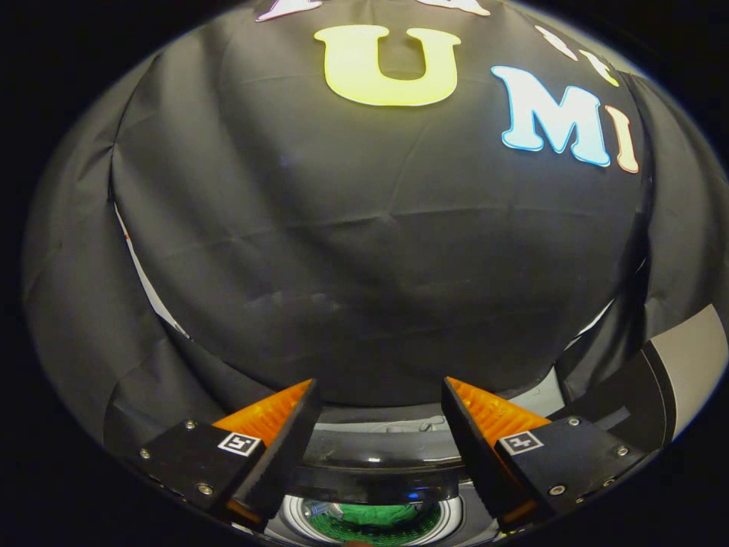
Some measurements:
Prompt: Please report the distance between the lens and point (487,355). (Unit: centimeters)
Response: 77.6 centimeters

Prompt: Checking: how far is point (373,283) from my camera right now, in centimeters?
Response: 61.5 centimeters

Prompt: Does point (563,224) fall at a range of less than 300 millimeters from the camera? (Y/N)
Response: N

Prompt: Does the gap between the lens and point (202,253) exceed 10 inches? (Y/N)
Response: Y

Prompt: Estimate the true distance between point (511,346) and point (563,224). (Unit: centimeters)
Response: 53.3 centimeters

